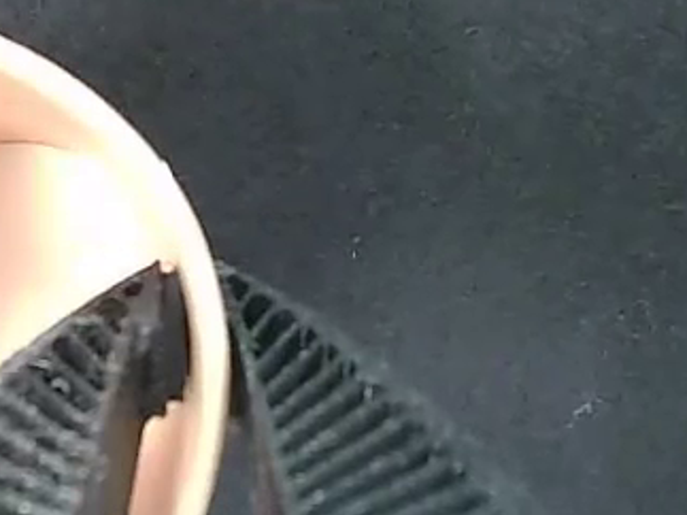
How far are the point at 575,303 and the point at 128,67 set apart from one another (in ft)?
0.348

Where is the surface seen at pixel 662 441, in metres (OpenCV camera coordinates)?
(0.069, 0.040, 0.224)

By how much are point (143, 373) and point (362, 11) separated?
0.326 ft

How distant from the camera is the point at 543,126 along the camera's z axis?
0.202m

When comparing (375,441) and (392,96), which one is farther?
(392,96)

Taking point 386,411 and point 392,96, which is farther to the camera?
point 392,96

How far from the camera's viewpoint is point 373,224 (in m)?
0.198

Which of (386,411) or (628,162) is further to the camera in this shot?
(628,162)

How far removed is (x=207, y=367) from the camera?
4.81 inches

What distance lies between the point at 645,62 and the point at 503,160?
3.7 centimetres

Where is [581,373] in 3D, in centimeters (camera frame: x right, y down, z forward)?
(5.1, 2.4, 21.6)

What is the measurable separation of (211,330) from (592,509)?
0.132 metres

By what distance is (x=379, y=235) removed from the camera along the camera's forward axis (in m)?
0.198

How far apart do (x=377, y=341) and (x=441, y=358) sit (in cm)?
1.4

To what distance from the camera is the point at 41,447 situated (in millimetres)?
98

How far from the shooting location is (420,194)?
0.652ft

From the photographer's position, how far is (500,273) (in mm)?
207

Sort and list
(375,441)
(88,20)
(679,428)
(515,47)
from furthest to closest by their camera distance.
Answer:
(679,428), (515,47), (88,20), (375,441)

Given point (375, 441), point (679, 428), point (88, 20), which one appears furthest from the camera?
point (679, 428)

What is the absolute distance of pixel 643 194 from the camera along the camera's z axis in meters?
0.211

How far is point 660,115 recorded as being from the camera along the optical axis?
20.9 cm

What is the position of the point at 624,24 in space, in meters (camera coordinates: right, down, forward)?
(0.058, -0.048, 0.202)

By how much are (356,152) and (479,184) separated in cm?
2.7
